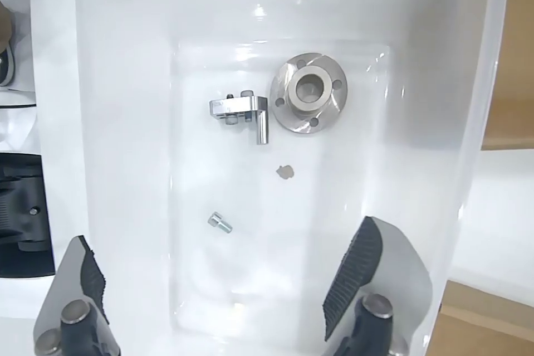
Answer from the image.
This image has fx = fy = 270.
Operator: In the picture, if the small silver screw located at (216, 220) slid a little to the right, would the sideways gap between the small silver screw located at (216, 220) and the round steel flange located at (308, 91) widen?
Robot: No.
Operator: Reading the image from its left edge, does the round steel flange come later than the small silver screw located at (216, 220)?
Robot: Yes.
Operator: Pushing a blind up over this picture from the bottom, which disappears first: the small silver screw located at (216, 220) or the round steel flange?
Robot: The small silver screw.
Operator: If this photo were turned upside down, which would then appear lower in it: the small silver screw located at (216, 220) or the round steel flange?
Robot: The round steel flange.
